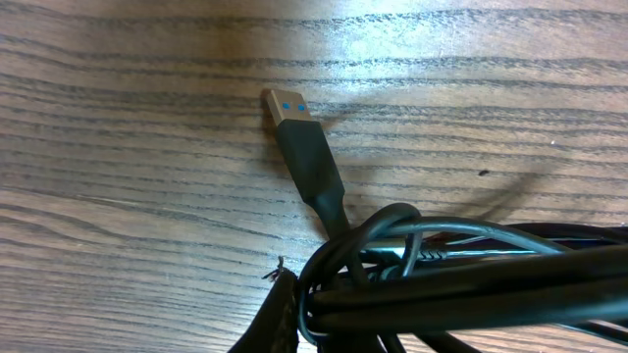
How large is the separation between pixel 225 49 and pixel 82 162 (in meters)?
0.065

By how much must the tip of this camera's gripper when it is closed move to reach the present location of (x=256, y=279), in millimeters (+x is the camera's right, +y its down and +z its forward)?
(-24, 10, 41)

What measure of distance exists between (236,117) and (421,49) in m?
0.067

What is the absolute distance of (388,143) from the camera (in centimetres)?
11.8

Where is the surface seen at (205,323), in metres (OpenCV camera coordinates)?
(-0.049, 0.066, 0.143)

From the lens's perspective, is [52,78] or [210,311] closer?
[52,78]

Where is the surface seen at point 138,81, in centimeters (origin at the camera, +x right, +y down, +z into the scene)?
(-5.7, -3.1, 10.3)

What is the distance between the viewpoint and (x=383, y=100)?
112 mm

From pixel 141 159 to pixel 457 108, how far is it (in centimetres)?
11.5

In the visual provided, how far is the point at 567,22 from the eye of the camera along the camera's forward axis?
0.107 m

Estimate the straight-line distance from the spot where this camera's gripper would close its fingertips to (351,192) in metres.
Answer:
0.043

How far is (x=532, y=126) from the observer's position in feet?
0.396

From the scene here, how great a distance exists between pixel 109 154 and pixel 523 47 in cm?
14.9

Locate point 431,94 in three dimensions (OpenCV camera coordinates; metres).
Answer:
(0.041, -0.029, 0.113)

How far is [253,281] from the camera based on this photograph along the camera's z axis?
0.136 m

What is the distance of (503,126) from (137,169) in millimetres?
136

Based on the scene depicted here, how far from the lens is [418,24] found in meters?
0.104

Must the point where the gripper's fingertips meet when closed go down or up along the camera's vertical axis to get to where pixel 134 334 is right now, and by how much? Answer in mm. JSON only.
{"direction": "down", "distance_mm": 37}

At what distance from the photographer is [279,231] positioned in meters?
0.128

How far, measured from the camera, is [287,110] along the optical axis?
105mm

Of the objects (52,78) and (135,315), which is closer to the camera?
(52,78)

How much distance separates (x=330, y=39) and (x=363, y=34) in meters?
0.011

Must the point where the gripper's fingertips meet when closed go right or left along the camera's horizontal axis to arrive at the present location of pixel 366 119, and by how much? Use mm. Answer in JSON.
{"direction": "right", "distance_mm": 19}

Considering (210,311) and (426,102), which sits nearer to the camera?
(426,102)

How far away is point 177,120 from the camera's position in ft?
0.355
